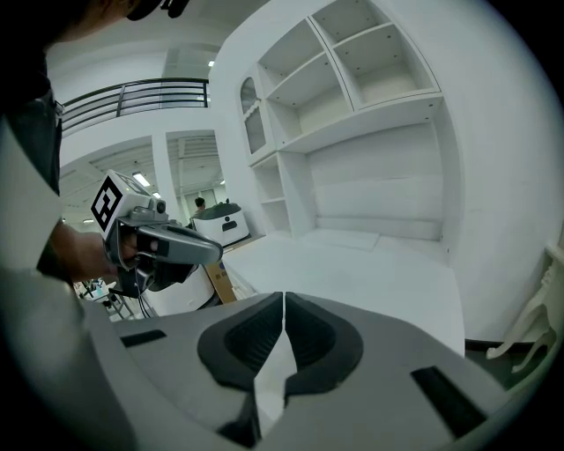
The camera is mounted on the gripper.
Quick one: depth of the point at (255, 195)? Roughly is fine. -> 141cm
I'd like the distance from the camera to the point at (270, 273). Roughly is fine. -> 49cm
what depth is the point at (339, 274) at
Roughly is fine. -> 40cm
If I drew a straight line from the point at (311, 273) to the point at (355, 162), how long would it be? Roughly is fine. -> 58cm
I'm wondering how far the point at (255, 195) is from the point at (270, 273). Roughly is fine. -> 109cm
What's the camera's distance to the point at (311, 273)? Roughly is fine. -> 44cm
